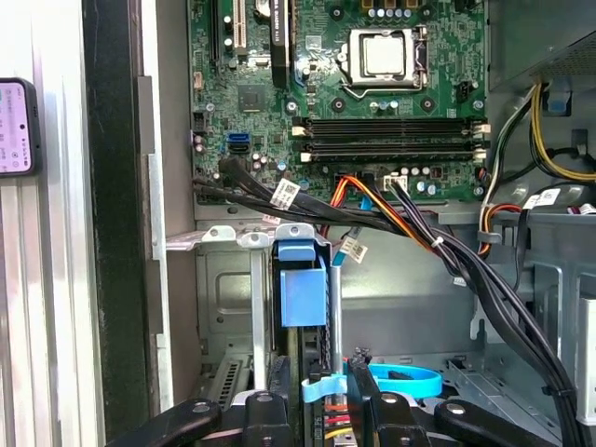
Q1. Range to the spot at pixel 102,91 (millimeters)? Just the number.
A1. 143

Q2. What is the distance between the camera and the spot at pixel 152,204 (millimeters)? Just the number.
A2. 153

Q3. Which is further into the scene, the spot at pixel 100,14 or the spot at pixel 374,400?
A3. spot at pixel 100,14

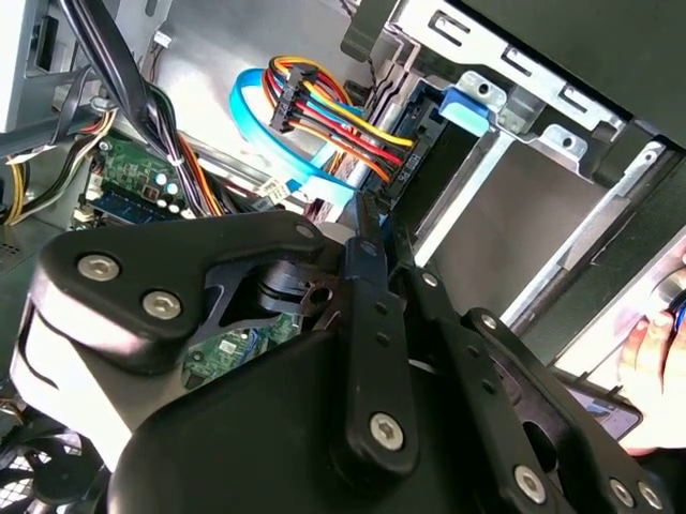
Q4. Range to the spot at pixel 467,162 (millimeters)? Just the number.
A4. 156

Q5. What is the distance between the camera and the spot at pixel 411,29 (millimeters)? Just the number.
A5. 122

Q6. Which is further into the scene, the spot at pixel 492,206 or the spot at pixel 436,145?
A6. spot at pixel 492,206

